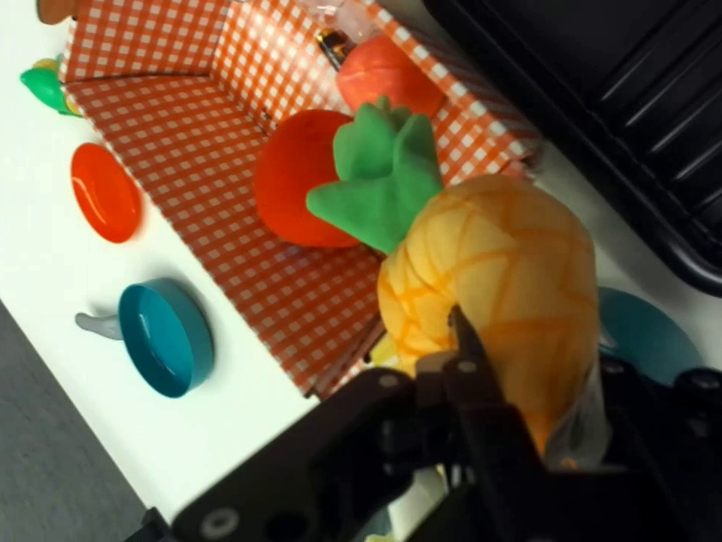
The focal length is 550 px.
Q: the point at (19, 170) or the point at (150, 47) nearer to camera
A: point at (150, 47)
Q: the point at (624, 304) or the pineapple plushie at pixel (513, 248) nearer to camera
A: pineapple plushie at pixel (513, 248)
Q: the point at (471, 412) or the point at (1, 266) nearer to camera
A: point at (471, 412)
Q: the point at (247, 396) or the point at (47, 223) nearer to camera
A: point at (247, 396)
